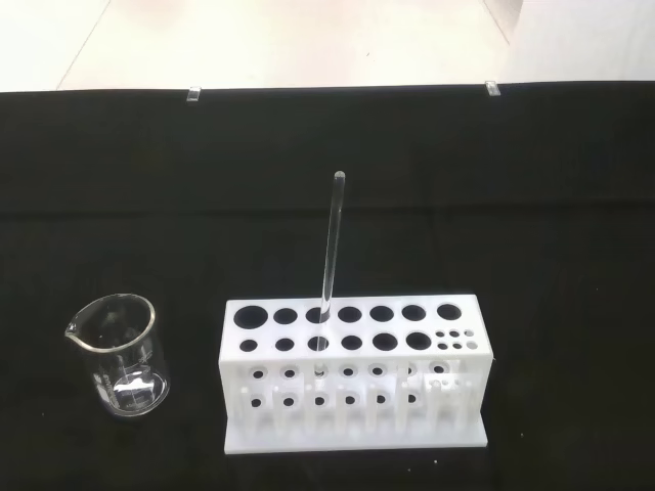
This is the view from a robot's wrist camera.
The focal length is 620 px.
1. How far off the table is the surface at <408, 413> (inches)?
0.7 in
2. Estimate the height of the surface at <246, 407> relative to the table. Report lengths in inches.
1.3 in
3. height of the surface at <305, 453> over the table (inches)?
0.0 in
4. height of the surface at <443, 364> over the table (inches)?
2.9 in
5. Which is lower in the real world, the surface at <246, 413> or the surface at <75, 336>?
the surface at <246, 413>
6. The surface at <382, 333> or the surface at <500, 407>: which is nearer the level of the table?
the surface at <500, 407>
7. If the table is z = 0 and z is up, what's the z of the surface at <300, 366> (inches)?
3.1 in
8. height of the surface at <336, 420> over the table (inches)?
0.6 in
